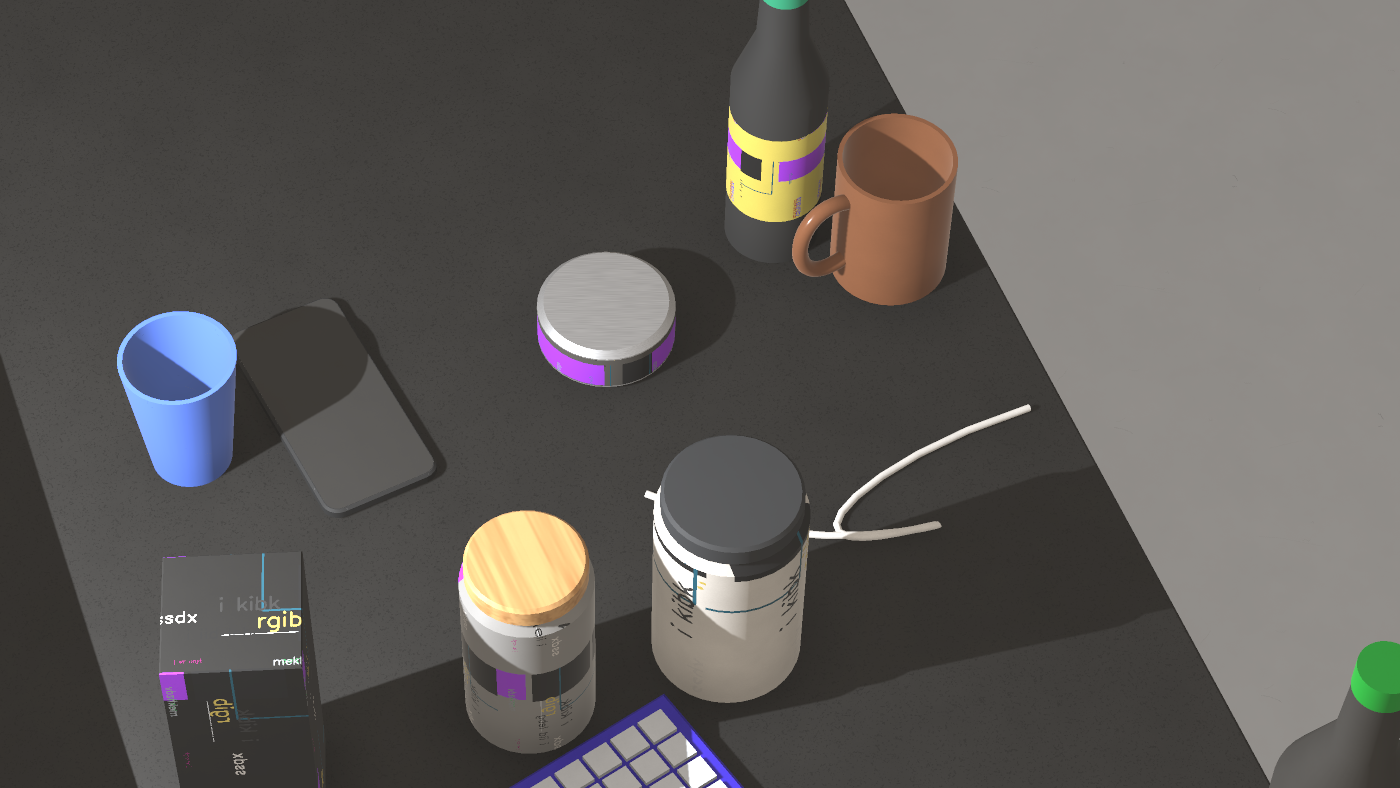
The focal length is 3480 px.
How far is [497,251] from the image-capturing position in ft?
7.193

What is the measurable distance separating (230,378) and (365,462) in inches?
4.37

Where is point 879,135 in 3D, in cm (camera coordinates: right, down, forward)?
(11.1, -16.0, 215.0)

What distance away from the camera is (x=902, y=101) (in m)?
3.302

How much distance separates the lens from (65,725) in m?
1.974

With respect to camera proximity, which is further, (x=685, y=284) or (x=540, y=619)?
(x=685, y=284)

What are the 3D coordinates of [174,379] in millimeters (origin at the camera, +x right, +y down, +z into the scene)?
(-313, -9, 2072)

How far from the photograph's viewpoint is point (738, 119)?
2104 mm

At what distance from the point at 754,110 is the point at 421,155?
0.864 feet

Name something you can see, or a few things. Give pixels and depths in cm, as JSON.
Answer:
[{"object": "cup", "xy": [182, 394], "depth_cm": 208.3}]

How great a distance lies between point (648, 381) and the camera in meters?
2.132

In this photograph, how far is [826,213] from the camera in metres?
2.110

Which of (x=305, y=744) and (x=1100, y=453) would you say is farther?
(x=1100, y=453)

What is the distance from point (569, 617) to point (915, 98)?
1512 millimetres

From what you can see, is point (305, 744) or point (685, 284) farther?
point (685, 284)

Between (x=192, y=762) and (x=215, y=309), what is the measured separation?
0.403 m

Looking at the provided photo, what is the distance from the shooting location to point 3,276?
7.126 feet

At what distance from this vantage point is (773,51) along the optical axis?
2.059 m
